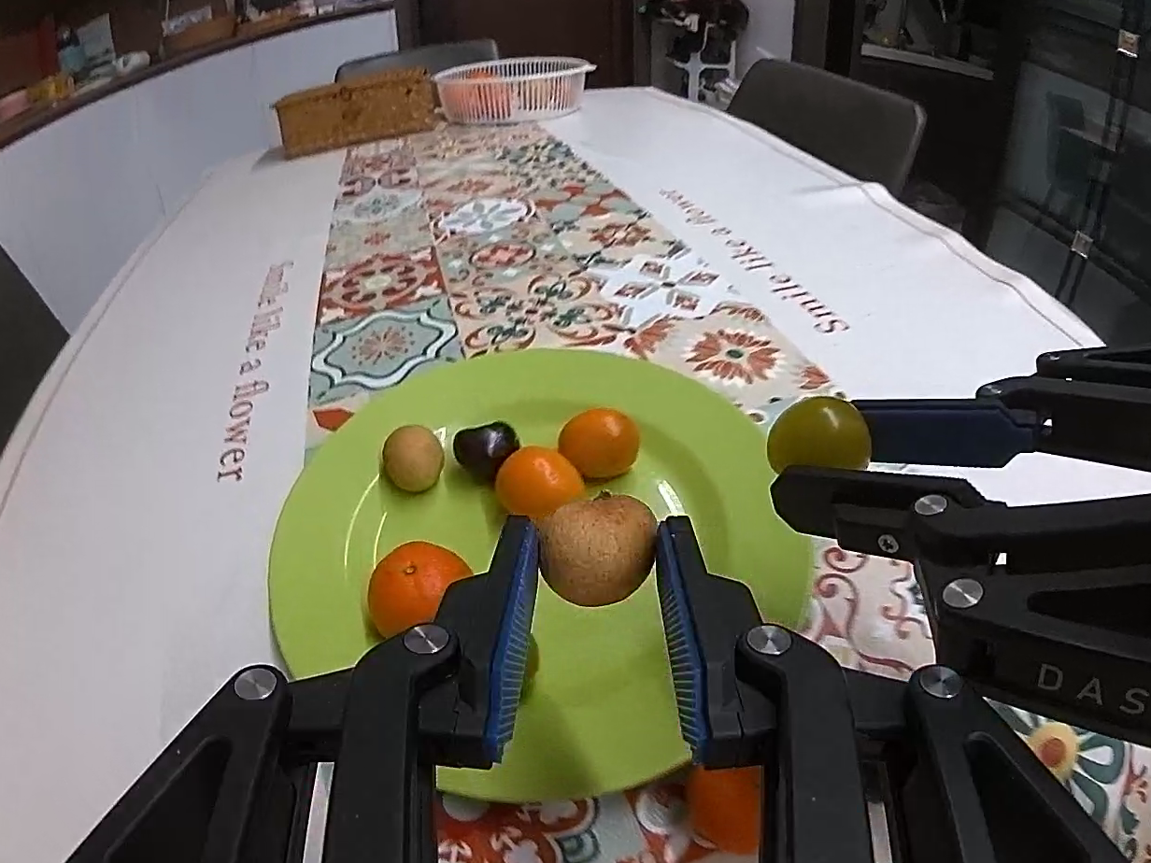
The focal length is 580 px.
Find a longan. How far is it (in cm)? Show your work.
Pixel: (414, 459)
Edges: (412, 425), (412, 494)
Apparent span = 494 - 425 = 69 px
Real span ≈ 3.0 cm
Distance = focal length * real span / apparent span = 580 * 3.0 / 69 = 25.2 cm
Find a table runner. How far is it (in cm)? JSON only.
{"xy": [510, 257], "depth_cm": 43.8}
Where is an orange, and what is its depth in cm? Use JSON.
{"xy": [725, 808], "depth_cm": 12.5}
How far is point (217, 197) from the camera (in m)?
0.669
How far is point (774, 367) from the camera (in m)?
0.323
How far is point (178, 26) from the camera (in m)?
1.257
